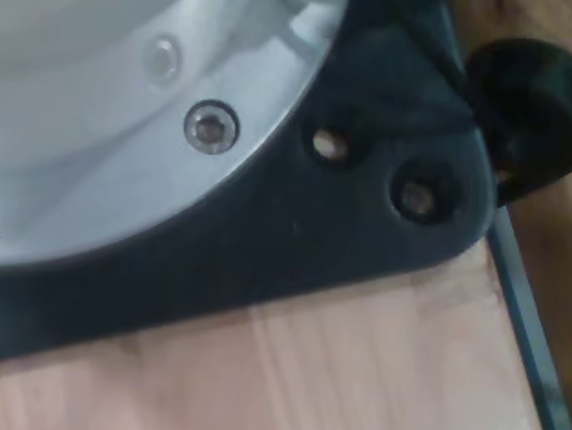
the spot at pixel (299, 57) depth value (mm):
173
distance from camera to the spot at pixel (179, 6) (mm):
110
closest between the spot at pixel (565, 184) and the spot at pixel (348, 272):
spot at pixel (348, 272)
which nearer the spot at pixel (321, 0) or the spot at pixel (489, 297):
spot at pixel (321, 0)
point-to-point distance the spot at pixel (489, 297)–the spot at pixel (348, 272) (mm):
26
